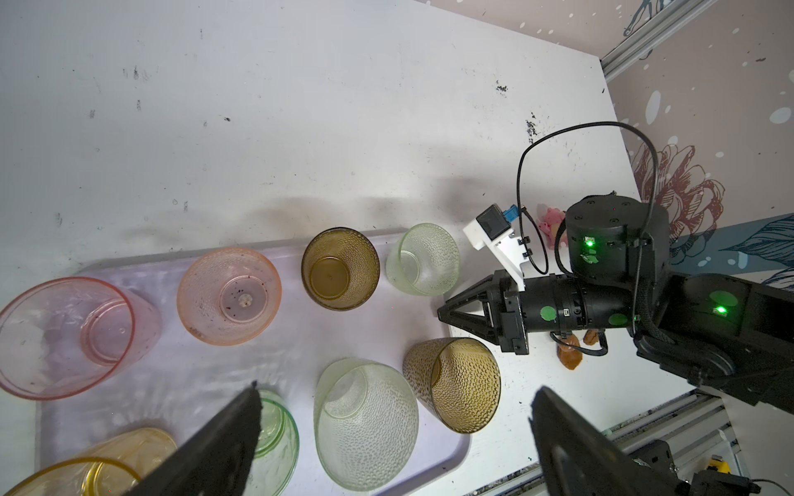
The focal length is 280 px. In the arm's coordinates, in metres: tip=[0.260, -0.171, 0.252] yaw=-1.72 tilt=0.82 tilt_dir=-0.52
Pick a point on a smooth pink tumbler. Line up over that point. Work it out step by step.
Smooth pink tumbler: at (78, 327)
Going straight down, the gripper lands at: (313, 351)
Gap right in the picture ≈ -0.197 m
Gap up in the picture ≈ 0.025 m
Picture right, in the arm's axes = (cos(yaw), sin(yaw)) = (cos(-1.72), sin(-1.72)) = (-0.149, -0.989)
Picture up, in the arm's axes = (-sin(yaw), cos(yaw)) = (0.989, -0.149)
Move = gap right × picture right + gap up × picture up = -0.197 × (-0.149, -0.989) + 0.025 × (0.989, -0.149) = (0.054, 0.191) m
Goal = tip + move = (0.260, -0.171) + (0.054, 0.191) = (0.314, 0.020) m
Length of the move = √(0.054² + 0.191²) = 0.198 m
Lined up to begin with (within 0.02 m)? 0.198 ≥ 0.02, so no
